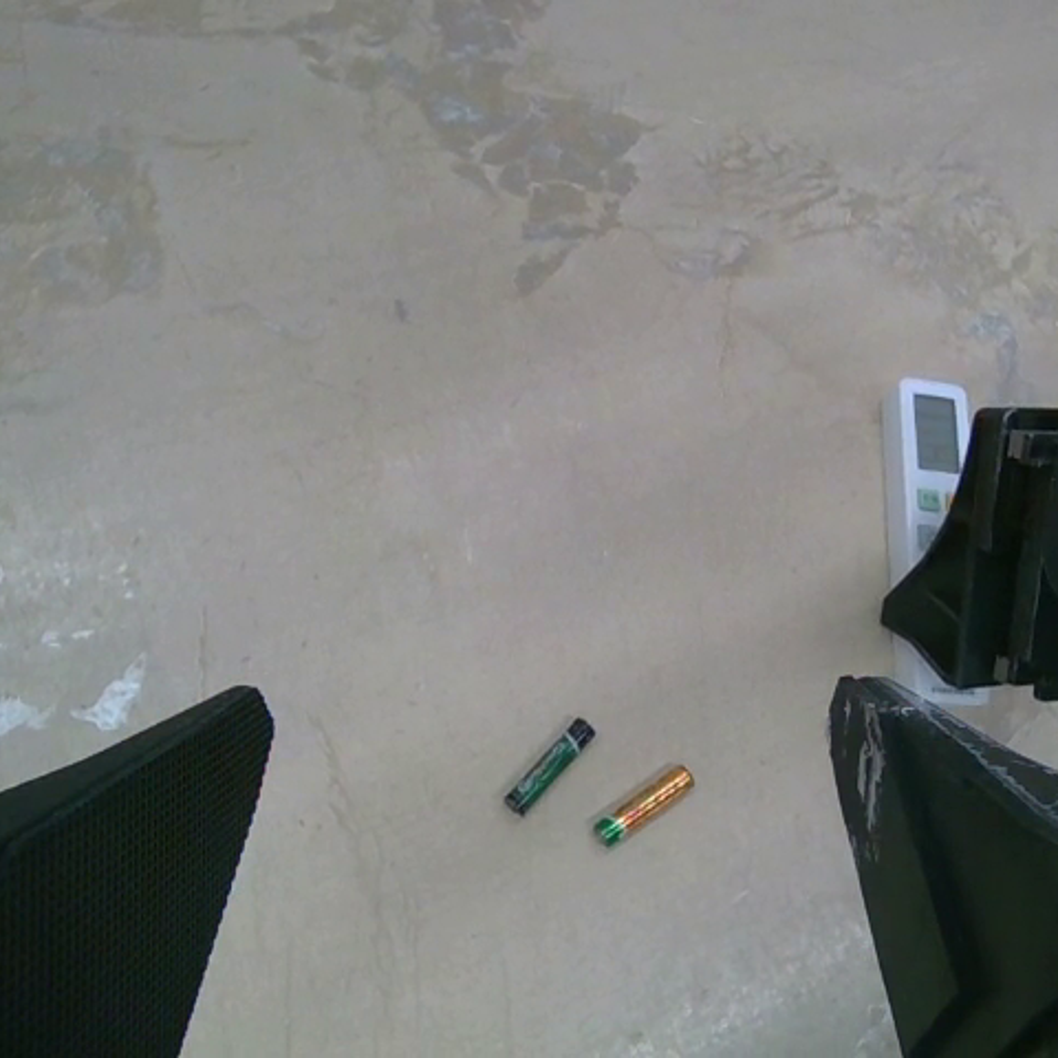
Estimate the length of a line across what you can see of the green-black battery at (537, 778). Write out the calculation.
True size: about 4.3 cm
Edge pixels: (511, 809), (587, 723)
Size in the image = sqrt((587 - 511)^2 + (809 - 723)^2) = 115 px
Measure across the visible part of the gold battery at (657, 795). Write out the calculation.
True size: about 4.4 cm
Edge pixels: (597, 836), (691, 774)
Size in the image = sqrt((691 - 597)^2 + (836 - 774)^2) = 113 px
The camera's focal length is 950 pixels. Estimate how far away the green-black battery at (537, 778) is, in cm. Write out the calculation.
Depth = focal length * true size / size in the image = 950 * 4.3 / 115 = 35.5 cm
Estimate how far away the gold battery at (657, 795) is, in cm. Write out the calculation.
Depth = focal length * true size / size in the image = 950 * 4.4 / 113 = 37.0 cm
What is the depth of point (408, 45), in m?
0.445
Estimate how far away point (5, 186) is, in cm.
38.0
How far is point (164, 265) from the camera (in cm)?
38.7
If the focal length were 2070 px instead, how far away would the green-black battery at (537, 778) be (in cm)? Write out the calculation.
Depth = focal length * true size / size in the image = 2070 * 4.3 / 115 = 77.4 cm
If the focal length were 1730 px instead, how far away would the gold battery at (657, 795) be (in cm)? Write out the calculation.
Depth = focal length * true size / size in the image = 1730 * 4.4 / 113 = 67.4 cm
